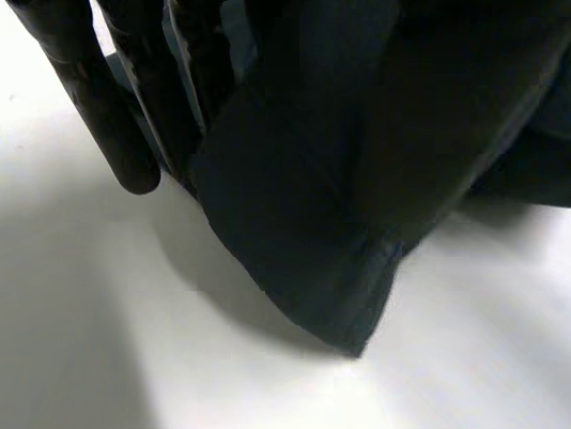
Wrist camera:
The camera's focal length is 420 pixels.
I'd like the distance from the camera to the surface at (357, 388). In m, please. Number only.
0.261
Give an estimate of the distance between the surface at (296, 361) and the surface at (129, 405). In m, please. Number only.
0.102
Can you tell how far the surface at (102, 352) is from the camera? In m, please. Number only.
0.253
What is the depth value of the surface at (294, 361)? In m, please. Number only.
0.265
